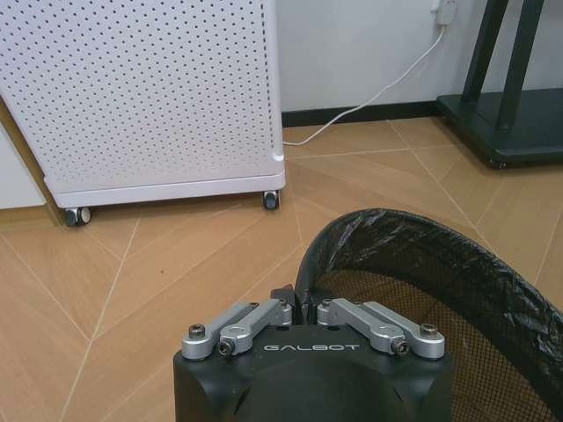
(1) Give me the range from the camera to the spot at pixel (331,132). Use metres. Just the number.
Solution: 1.240
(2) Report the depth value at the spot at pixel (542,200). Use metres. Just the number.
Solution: 0.875
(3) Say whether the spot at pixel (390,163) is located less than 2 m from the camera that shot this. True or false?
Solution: true
